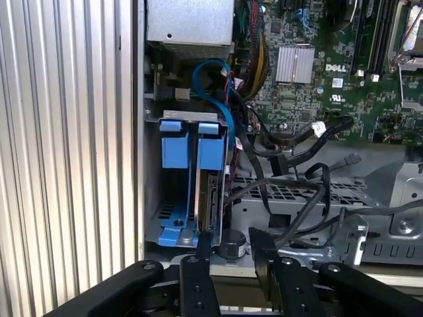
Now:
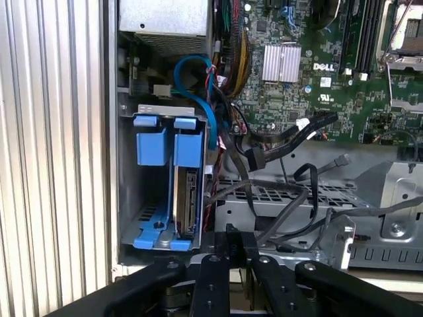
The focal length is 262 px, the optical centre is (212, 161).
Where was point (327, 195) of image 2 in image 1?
[338, 193]
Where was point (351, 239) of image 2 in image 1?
[363, 237]
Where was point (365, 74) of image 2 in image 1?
[377, 76]
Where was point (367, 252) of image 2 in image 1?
[376, 248]
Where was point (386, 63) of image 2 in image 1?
[398, 64]
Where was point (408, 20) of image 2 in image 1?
[421, 21]
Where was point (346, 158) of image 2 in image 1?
[356, 156]
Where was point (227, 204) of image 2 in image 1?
[242, 202]
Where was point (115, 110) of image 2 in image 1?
[142, 116]
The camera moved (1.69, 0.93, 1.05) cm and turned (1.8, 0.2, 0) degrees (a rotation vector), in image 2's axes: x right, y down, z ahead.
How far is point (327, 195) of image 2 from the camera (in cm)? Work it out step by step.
Same point in image 1: (338, 193)
Lens distortion: small
Corrected for the turn = (338, 193) rotated by (-1.8, -0.2, 0) degrees = (337, 201)
Parallax in x = 337 - 327 = 10 px
Pixels from centre = 337 - 212 = 125 px
Depth = (focal length × move right - pixels from centre × move ahead) / parallax = (262 × 1.69 - 125 × 1.05) / 10 = (442.78 - 131.25) / 10 = 311.53 / 10 = 31.2 cm
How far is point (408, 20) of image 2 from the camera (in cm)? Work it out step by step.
Same point in image 1: (421, 21)
Lens distortion: small
Corrected for the turn = (421, 21) rotated by (-1.8, -0.2, 0) degrees = (416, 32)
Parallax in y = 32 - 20 = 12 px
Pixels from centre = 32 - 161 = -129 px
Depth = (focal length × move down - pixels from centre × move ahead) / parallax = (262 × 0.93 - (-129) × 1.05) / 12 = (243.66 - (-135.45)) / 12 = 379.11 / 12 = 31.6 cm
